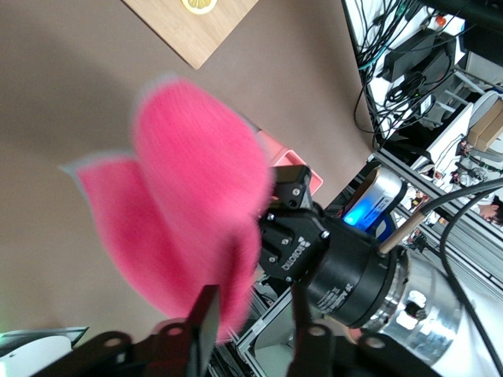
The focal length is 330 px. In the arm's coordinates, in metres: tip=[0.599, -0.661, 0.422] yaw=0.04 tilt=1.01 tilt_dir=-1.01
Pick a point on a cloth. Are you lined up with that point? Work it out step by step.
Cloth: at (187, 201)
Spot straight below the gripper: (213, 250)
Gap right in the picture ≈ 0.003 m
Gap up in the picture ≈ 0.019 m
Picture right, in the arm's axes = (cos(yaw), sin(yaw)) = (cos(0.04), sin(0.04)) = (0.999, 0.040)
Picture up, in the arm's axes = (-sin(yaw), cos(yaw)) = (-0.040, 0.999)
Move = gap right × picture right + gap up × picture up = 0.003 × (0.999, 0.040) + 0.019 × (-0.040, 0.999) = (0.002, 0.019) m
Target = tip + move = (0.599, -0.661) + (0.002, 0.019) = (0.601, -0.642) m
Distance to move = √(0.002² + 0.019²) = 0.019 m
Lined up (within 0.02 m)? 0.019 < 0.02, so yes
